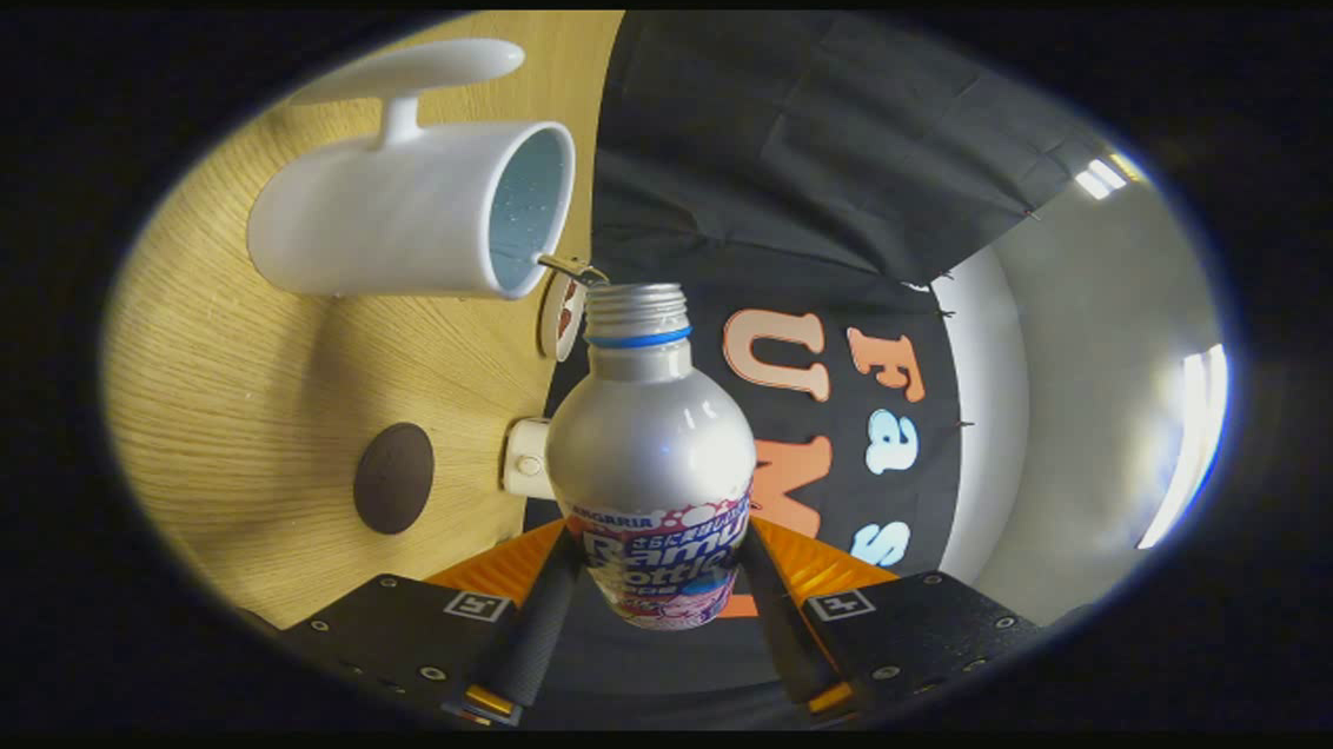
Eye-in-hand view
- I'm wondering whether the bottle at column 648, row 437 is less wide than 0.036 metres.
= No
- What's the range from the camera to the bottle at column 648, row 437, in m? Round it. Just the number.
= 0.10
